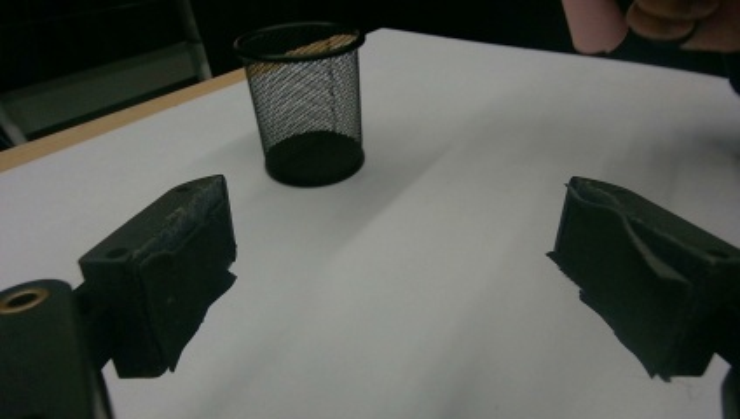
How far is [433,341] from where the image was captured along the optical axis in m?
0.185

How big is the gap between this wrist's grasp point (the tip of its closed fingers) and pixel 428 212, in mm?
156

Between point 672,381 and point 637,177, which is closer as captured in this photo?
point 672,381

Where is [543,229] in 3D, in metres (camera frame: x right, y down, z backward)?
(0.114, 0.013, -0.248)

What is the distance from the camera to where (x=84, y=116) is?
4.751 ft

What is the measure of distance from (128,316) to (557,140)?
35.6 cm

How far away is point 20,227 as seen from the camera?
265mm

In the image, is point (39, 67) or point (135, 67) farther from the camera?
point (135, 67)

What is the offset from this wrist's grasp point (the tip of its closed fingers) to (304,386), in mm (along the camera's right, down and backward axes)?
(-39, 77, -58)

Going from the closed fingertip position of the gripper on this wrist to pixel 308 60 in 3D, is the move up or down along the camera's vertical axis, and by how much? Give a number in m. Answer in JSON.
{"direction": "up", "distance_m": 0.092}

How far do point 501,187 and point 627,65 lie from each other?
35.5cm

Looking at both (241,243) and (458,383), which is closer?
(458,383)

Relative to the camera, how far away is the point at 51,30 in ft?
4.416

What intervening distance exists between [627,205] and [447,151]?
0.855ft

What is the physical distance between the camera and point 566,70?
47.7 centimetres

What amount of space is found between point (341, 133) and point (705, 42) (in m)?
0.244

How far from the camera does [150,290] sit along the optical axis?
0.066 m

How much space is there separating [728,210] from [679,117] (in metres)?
0.155

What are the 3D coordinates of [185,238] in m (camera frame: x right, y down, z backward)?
(-0.037, 0.006, -0.077)

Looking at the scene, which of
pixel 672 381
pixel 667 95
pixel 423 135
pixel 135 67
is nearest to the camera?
pixel 672 381

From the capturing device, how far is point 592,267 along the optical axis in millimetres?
81

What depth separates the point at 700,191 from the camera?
27.5 centimetres

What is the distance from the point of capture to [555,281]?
213 mm

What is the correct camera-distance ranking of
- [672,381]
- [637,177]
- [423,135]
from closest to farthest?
[672,381] → [637,177] → [423,135]

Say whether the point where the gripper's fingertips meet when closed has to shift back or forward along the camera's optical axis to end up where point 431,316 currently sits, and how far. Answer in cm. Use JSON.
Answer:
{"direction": "forward", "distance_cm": 8.5}

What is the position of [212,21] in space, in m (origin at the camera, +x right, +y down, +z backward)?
(-0.863, -1.028, -2.057)

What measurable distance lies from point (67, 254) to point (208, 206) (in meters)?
0.224
